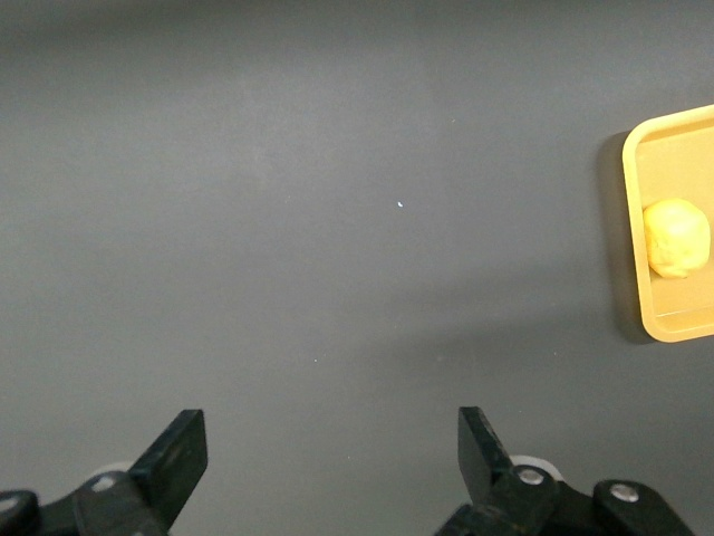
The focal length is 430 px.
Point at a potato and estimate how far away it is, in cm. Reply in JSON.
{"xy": [676, 236], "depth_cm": 47.0}
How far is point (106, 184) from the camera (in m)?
0.53
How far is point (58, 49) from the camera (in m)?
0.51
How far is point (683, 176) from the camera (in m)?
0.51
